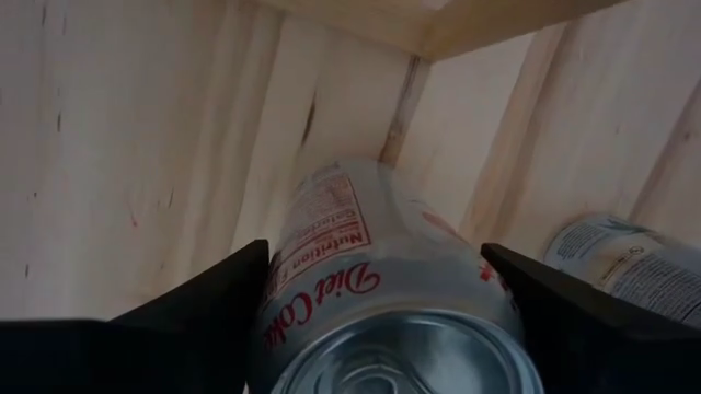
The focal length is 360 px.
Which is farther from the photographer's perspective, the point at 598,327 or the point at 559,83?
the point at 559,83

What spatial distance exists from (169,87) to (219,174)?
44mm

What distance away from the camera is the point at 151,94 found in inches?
6.24

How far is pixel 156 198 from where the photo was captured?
171 millimetres

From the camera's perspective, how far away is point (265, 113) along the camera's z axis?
16.5cm

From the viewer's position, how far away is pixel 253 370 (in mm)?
75

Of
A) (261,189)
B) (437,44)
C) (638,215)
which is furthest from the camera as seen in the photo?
(638,215)

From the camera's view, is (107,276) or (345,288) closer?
(345,288)

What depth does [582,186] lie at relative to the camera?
19.1cm

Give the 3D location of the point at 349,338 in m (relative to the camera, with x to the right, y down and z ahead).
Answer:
(-0.001, 0.026, 0.066)

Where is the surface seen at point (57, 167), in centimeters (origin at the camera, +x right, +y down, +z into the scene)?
(-13.7, -1.5, 16.3)

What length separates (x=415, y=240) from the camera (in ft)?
0.250

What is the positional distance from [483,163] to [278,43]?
11.5 cm

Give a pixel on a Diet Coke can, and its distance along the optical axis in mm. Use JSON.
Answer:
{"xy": [383, 296], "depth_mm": 65}

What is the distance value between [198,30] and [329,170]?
0.273 ft

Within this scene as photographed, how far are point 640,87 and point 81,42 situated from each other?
26.5cm

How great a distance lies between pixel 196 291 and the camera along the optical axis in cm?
7.0

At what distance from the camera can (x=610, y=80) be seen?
0.580 feet
